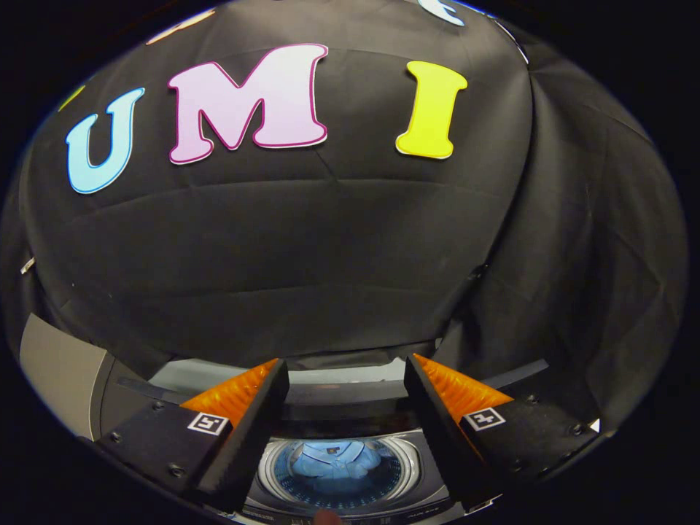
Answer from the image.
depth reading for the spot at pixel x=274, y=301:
70.5 centimetres
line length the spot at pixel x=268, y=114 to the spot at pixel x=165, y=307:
75.8 centimetres
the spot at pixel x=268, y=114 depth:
37.8 centimetres
